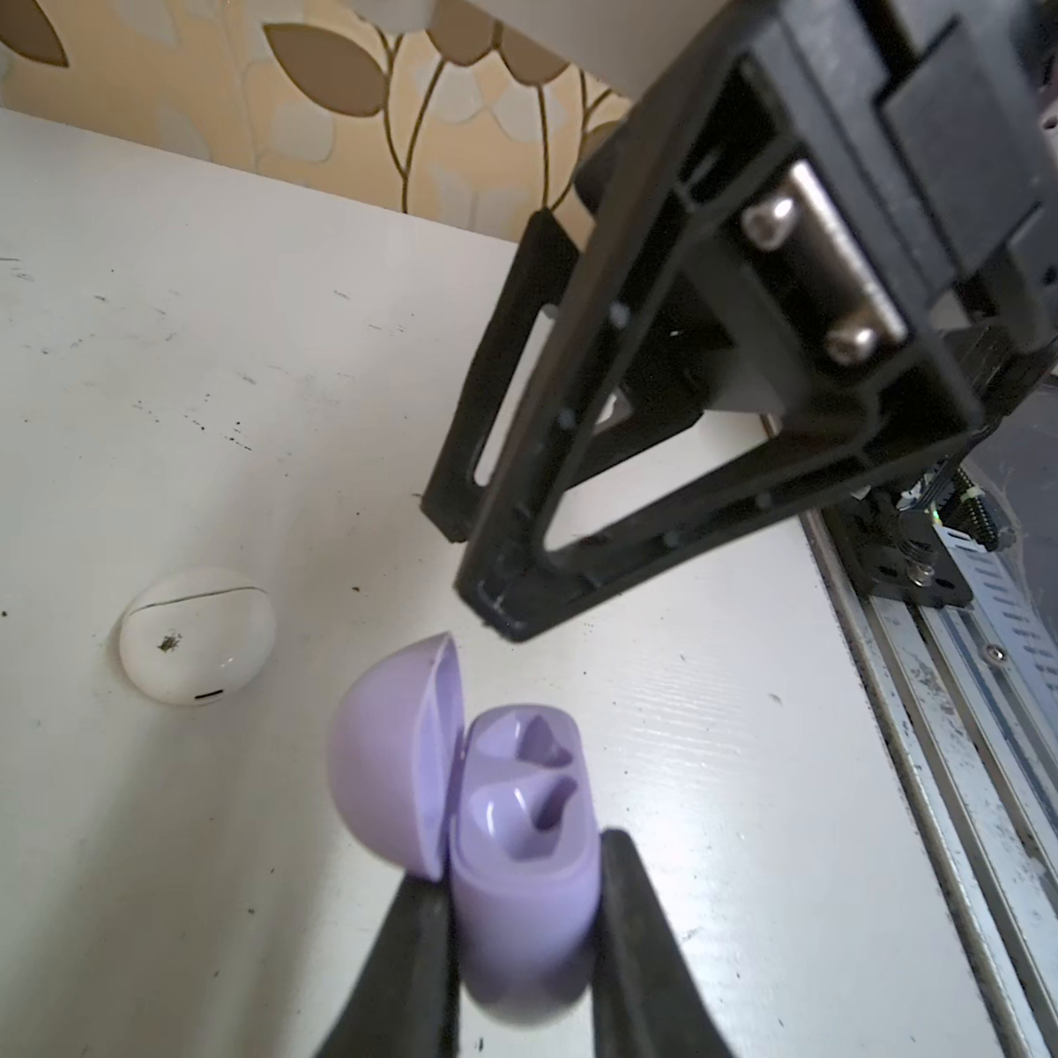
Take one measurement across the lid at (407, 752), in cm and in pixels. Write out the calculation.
Actual span ≈ 1.9 cm
Edges: (329, 741), (457, 760)
Span in the image = √((457 - 329)² + (760 - 741)²) = 129 px
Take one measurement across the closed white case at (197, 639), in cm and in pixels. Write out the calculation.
Actual span ≈ 4.6 cm
Edges: (177, 575), (215, 696)
Span in the image = √((215 - 177)² + (696 - 575)²) = 127 px
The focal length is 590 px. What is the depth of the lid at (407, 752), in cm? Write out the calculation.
Distance from the camera = focal length · actual span / span in the image = 590 · 1.9 / 129 = 8.7 cm
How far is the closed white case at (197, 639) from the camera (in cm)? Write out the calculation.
Distance from the camera = focal length · actual span / span in the image = 590 · 4.6 / 127 = 21.4 cm
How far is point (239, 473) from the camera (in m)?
0.286
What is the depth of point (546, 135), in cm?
56.3
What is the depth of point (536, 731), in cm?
9.3
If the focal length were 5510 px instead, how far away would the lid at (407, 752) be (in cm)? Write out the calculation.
Distance from the camera = focal length · actual span / span in the image = 5510 · 1.9 / 129 = 81.2 cm
